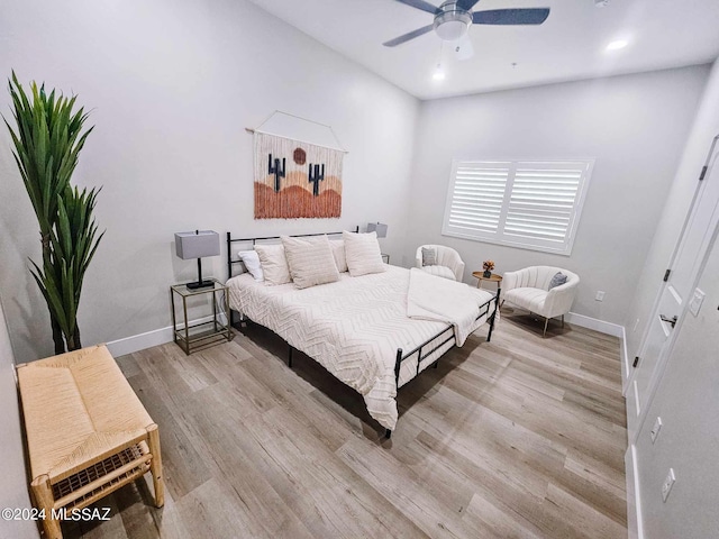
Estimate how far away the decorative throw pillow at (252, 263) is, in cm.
305.3
